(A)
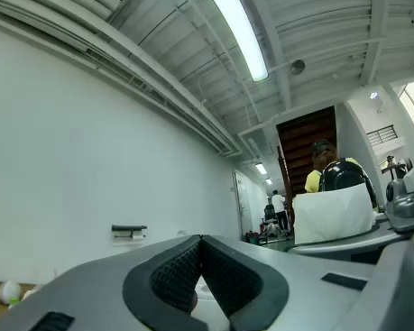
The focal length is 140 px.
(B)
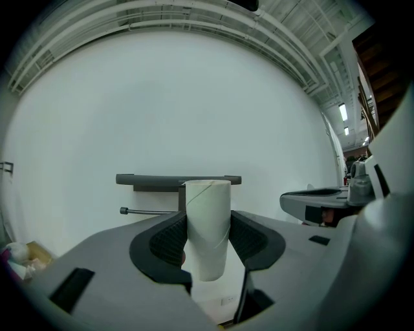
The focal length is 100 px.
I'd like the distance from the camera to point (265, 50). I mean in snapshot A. roughly 1.42 meters
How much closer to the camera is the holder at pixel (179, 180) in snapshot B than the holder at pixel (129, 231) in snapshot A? 0.85 meters
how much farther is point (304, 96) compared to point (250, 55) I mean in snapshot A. roughly 0.96 meters
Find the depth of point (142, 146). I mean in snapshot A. roughly 1.44 meters
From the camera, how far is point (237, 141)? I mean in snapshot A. roughly 3.35 meters
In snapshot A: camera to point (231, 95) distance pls roughly 2.12 meters
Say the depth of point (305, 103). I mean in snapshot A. roughly 2.27 meters
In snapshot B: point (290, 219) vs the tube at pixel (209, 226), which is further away point (290, 219)
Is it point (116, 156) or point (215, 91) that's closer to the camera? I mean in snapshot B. point (116, 156)
